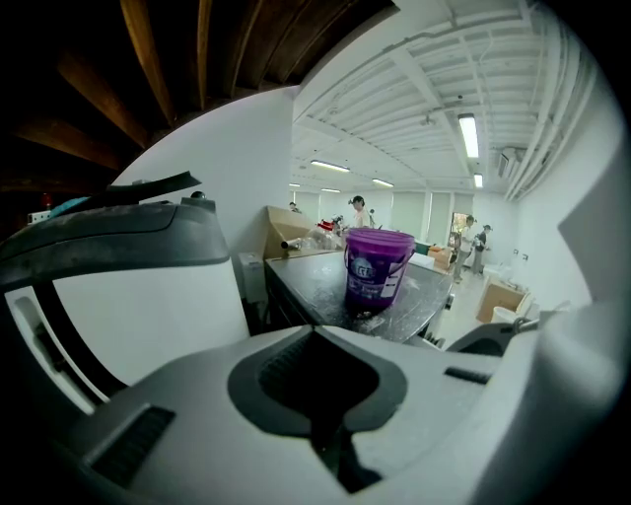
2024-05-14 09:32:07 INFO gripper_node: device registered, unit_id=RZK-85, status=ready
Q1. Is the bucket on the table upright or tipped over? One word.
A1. Upright

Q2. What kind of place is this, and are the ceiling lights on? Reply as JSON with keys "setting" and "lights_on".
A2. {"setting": "large indoor workspace", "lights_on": true}

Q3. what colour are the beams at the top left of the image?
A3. Dark brown

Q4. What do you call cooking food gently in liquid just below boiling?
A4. Simmering

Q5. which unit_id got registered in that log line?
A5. RZK-85

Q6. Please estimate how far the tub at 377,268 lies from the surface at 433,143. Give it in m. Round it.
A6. 3.3 m

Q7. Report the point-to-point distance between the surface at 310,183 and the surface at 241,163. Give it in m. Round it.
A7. 4.2 m

